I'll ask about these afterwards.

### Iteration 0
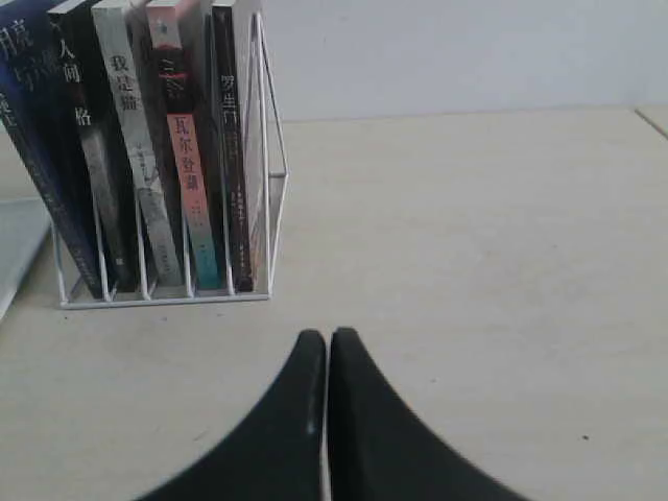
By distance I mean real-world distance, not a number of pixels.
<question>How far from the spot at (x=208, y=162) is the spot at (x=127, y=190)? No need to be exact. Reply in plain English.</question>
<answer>The distance of the spot at (x=127, y=190) from the spot at (x=208, y=162) is about 3 in.</answer>
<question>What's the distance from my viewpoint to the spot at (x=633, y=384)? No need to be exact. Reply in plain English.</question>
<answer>By my estimate, the spot at (x=633, y=384) is 13 in from the camera.</answer>

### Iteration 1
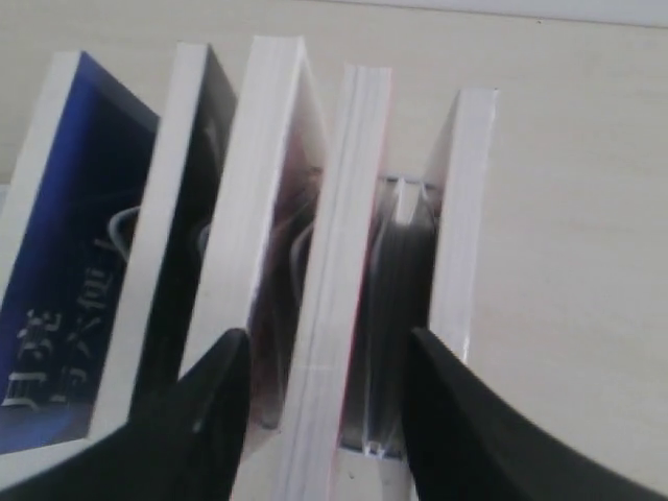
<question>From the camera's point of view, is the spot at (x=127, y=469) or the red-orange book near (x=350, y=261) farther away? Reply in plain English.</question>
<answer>Of the red-orange book near (x=350, y=261) and the spot at (x=127, y=469), the more remote from the camera is the red-orange book near (x=350, y=261).</answer>
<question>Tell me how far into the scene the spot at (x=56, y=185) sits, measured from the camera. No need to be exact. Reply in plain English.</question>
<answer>The spot at (x=56, y=185) sits 7 in from the camera.</answer>
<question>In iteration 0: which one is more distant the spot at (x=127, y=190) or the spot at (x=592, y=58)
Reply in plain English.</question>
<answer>Comparing the spot at (x=127, y=190) with the spot at (x=592, y=58), the object at greater depth is the spot at (x=592, y=58).</answer>
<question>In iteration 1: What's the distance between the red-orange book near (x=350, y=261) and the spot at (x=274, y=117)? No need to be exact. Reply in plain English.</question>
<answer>Between the red-orange book near (x=350, y=261) and the spot at (x=274, y=117), the distance is 2 in.</answer>
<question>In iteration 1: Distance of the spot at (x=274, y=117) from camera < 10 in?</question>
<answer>yes</answer>
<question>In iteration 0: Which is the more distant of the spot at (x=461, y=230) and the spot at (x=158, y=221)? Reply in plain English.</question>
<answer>Out of the spot at (x=461, y=230) and the spot at (x=158, y=221), the one further from the camera is the spot at (x=461, y=230).</answer>
